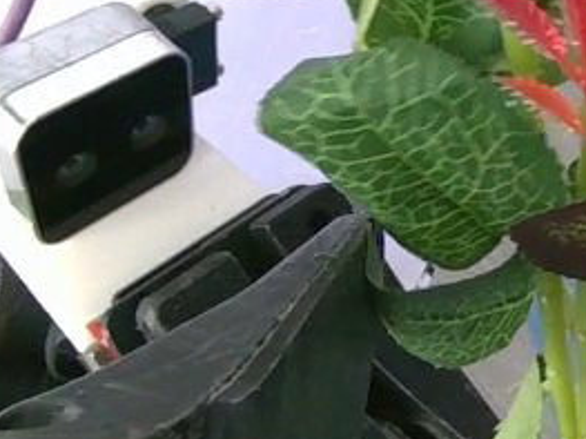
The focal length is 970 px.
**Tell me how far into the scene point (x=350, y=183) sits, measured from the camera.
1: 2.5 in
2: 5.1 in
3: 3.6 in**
2

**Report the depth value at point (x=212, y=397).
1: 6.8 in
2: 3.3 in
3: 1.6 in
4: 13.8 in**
2

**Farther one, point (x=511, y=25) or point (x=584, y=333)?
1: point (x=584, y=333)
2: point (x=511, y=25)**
1

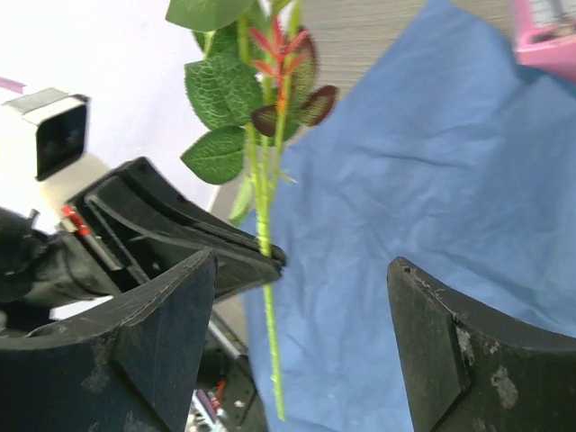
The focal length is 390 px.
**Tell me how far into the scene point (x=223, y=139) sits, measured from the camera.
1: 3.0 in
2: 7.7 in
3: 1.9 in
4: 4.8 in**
2

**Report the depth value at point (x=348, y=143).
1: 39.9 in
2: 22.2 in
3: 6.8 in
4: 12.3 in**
2

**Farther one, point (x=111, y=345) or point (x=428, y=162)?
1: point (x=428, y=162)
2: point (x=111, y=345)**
1

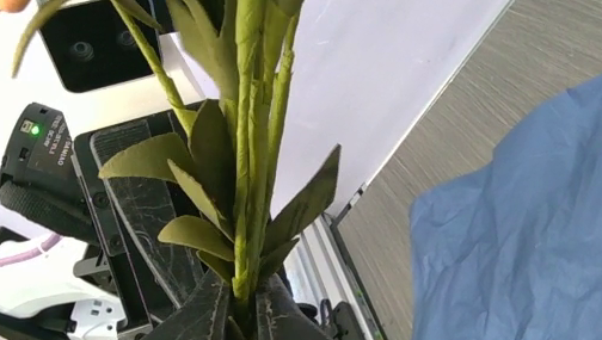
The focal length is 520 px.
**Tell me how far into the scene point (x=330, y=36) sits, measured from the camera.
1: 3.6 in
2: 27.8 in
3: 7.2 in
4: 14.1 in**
2

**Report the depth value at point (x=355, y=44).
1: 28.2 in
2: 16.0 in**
1

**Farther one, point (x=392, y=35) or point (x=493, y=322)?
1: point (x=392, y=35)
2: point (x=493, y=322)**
1

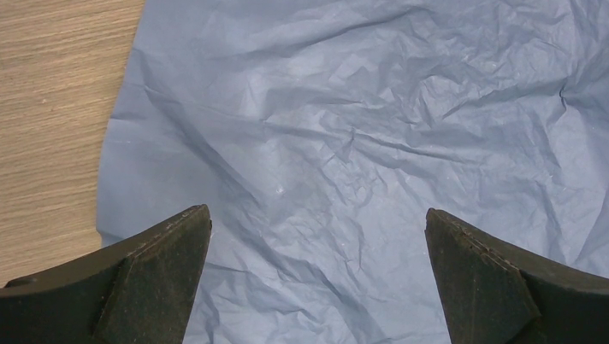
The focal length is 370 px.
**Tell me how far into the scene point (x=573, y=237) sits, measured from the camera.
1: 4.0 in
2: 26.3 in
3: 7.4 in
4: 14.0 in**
4

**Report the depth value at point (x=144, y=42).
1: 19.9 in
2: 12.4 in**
2

